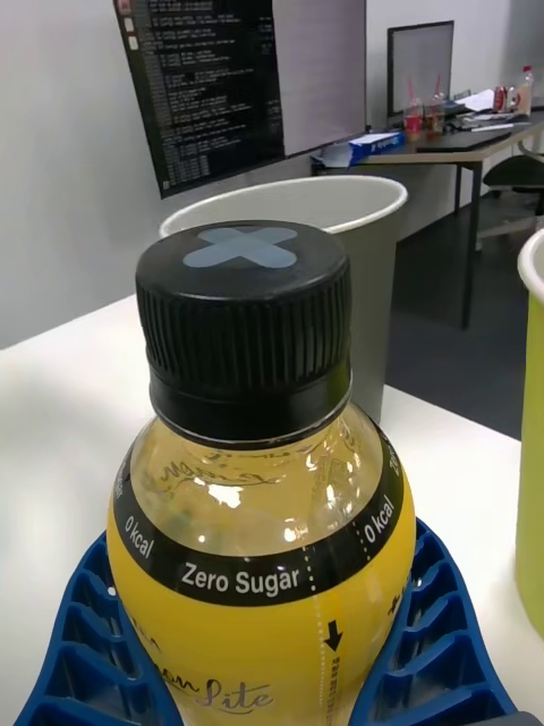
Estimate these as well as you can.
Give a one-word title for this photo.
Bottle

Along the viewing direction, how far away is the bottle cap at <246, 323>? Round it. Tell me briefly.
Maybe 7 centimetres.

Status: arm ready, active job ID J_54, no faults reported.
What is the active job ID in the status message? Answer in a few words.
J_54

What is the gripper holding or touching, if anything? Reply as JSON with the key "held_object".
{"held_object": "yellow bottle with a black cap"}

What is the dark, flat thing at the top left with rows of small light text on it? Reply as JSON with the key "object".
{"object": "computer screen"}

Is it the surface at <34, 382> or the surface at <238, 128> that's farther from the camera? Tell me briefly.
The surface at <238, 128>, by depth.

